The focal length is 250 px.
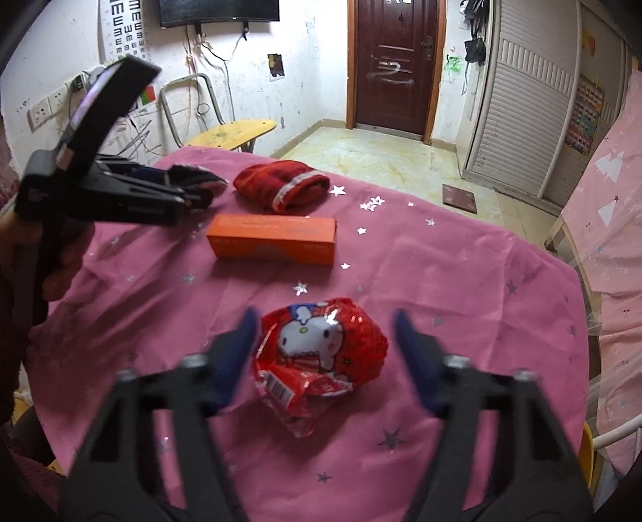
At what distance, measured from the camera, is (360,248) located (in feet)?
0.593

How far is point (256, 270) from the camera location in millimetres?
167

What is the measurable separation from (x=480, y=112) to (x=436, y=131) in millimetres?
798

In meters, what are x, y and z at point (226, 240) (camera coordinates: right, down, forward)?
(-0.068, -0.009, 0.161)

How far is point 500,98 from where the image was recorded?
3.740 feet

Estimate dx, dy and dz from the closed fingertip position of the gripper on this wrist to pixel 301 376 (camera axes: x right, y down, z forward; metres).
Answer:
(-0.011, 0.012, -0.039)

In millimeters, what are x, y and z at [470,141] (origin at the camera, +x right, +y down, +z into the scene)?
(1104, -854, 1520)

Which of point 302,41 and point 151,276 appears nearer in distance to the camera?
point 151,276

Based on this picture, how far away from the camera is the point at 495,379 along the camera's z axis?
62 millimetres

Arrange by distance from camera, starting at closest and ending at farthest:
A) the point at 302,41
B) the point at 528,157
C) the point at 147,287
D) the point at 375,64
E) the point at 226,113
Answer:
the point at 147,287 → the point at 226,113 → the point at 528,157 → the point at 302,41 → the point at 375,64

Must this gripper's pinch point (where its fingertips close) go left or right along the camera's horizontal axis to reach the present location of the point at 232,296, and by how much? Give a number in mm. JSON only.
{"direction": "left", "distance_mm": 62}

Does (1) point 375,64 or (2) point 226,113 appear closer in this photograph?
(2) point 226,113

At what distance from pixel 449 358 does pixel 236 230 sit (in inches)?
5.73

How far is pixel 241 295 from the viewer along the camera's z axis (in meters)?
0.154

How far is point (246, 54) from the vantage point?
1.094 metres

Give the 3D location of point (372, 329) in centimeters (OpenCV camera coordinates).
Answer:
(2.1, 3.5, 10.9)

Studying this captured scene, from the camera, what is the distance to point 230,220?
0.168 m

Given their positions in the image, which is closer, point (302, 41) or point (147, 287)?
point (147, 287)

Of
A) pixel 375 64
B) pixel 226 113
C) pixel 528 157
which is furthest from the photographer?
pixel 375 64

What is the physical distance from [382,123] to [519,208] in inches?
61.42

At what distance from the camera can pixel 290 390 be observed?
0.085 m

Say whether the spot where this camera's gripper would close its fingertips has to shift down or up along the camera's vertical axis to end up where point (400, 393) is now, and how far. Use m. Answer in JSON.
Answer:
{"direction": "down", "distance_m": 0.037}

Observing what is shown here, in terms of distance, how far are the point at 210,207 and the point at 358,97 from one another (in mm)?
2498

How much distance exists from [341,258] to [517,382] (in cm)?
13.6

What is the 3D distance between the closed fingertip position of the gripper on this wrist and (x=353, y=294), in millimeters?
32

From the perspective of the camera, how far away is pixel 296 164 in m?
0.228

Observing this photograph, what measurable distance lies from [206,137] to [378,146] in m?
1.579
